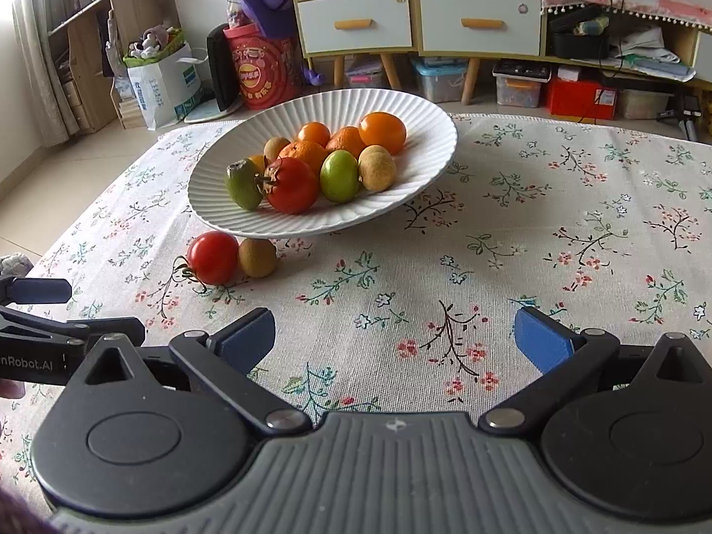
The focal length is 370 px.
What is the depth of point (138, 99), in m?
1.29
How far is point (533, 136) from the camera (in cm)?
33.4
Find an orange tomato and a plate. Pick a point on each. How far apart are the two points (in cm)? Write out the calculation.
Orange tomato: at (379, 128), depth ≈ 27.3 cm
Plate: at (432, 135), depth ≈ 27.9 cm
Offset across the image ≈ 4.0 cm
Depth offset = 27.9 - 27.3 = 0.6 cm
Distance = √(offset across the image² + depth offset²) = √(4.0² + 0.6²) = 4.0 cm
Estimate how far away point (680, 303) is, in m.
0.18
